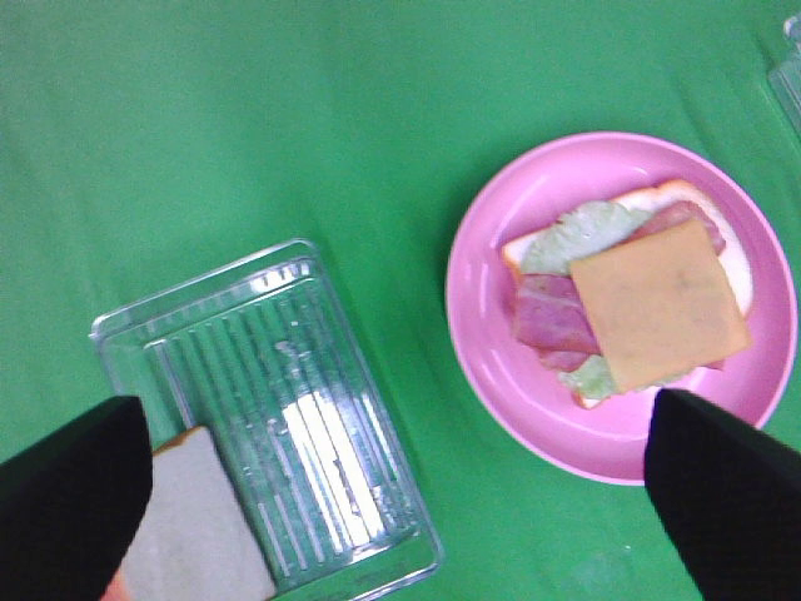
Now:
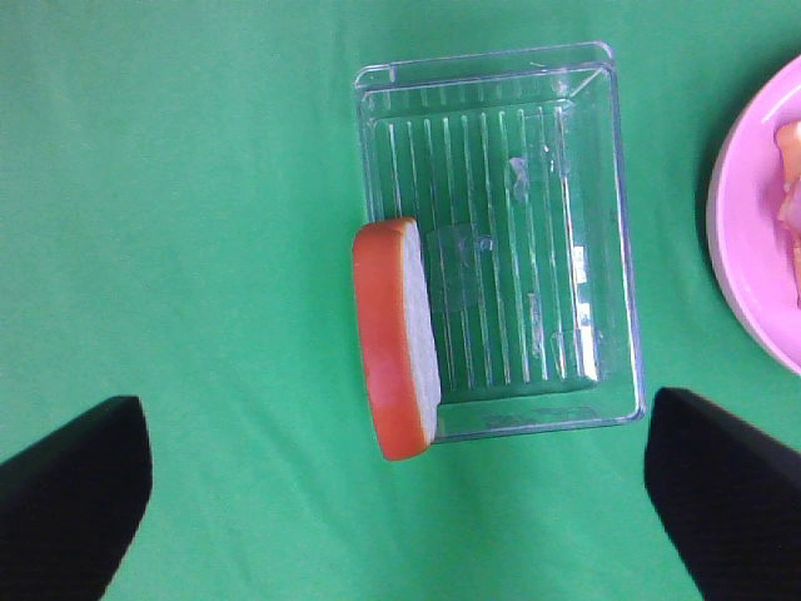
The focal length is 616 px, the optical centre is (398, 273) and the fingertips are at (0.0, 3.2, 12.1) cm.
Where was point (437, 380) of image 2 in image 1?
[266, 574]
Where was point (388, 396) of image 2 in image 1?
out of view
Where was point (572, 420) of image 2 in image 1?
[387, 582]
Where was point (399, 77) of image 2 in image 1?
[135, 317]
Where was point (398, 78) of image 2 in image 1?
[134, 318]
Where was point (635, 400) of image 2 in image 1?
[434, 547]
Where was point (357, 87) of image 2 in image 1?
[94, 337]
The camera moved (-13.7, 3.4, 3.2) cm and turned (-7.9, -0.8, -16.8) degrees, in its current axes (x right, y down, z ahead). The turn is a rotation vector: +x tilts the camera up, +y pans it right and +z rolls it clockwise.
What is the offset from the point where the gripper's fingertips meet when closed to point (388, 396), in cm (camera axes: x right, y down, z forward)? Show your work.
Same point in image 1: out of view, so can't triangulate
Depth by eye ≈ 23.8 cm
Right of the camera = (x − centre x) × depth / focal length = (388 − 398) × 23.8 / 616 = -0.4 cm
Down from the camera = (y − centre y) × depth / focal length = (396 − 273) × 23.8 / 616 = 4.8 cm
Offset = (right, down, depth) − fingertips = (-0.4, 4.8, 23.8) − (0.0, 3.2, 12.1) = (-0.4, 1.6, 11.7) cm
If I closed now, would that point be between the fingertips? no
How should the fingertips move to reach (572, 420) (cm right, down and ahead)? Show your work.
Same point in image 1: (387, 582)
Lens distortion: small
Corrected for the turn = (387, 582) rotated by (7.9, 0.8, 16.8) degrees = (324, 469)
Parallax in x = 324 − 572 = -248 px
Pixels from centre = 324 − 398 = -74 px
Depth = (focal length × move right − pixels from centre × move ahead) / parallax = (616 × (-13.7) − (-74) × 3.2) / (-248) = (-8439.2 − (-236.8)) / (-248) = -8202.4 / (-248) = 33.1 cm
Right of the camera = (x − centre x) × depth / focal length = (572 − 398) × 33.1 / 616 = 9.3 cm
Down from the camera = (y − centre y) × depth / focal length = (420 − 273) × 33.1 / 616 = 7.9 cm
Offset = (right, down, depth) − fingertips = (9.3, 7.9, 33.1) − (0.0, 3.2, 12.1) = (9.3, 4.7, 21.0) cm
If I closed now, would that point be between the fingertips? no
